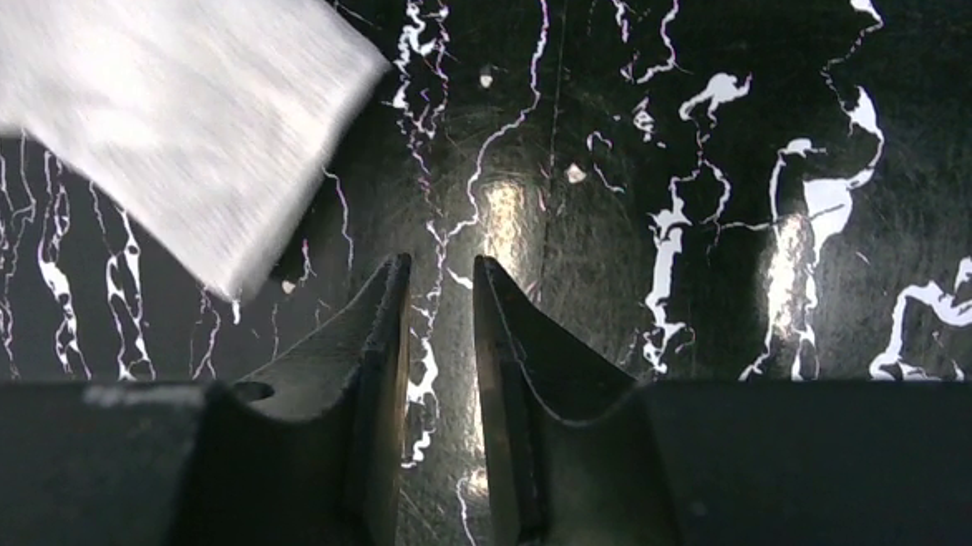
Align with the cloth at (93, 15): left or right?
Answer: left
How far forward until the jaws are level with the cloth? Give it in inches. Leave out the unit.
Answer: 5.8
